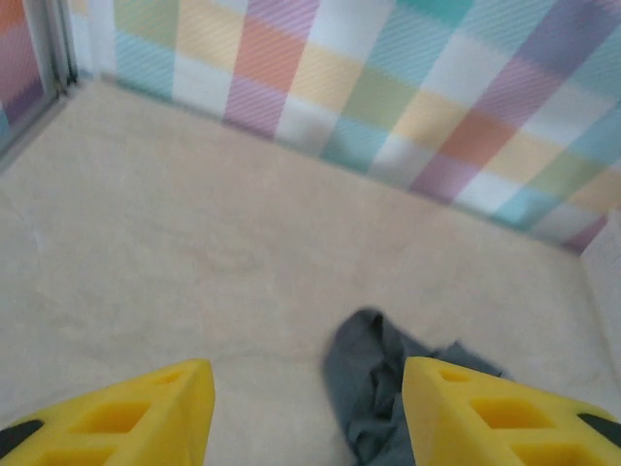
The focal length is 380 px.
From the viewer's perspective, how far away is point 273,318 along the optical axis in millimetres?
446

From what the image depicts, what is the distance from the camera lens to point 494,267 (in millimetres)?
629

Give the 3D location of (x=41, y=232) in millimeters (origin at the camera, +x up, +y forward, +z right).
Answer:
(2, 414, -290)

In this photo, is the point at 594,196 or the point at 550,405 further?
the point at 594,196

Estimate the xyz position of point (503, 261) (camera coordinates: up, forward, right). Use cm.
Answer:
(-4.6, 64.4, 33.7)

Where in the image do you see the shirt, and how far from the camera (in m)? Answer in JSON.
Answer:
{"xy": [374, 388], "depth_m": 0.423}

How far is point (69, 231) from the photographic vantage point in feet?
1.396

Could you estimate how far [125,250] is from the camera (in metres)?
0.434

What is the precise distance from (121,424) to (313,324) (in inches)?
15.59

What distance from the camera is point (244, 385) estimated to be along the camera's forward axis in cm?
39.2

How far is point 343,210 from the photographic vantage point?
1.939 ft

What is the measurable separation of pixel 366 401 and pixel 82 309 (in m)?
0.311

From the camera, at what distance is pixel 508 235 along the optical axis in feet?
2.281

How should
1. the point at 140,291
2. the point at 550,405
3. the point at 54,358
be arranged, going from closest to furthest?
1. the point at 550,405
2. the point at 54,358
3. the point at 140,291

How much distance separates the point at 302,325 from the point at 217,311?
3.95 inches

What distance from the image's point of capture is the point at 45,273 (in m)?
0.391

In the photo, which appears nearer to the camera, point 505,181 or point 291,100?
point 291,100

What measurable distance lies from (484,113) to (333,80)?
9.13 inches
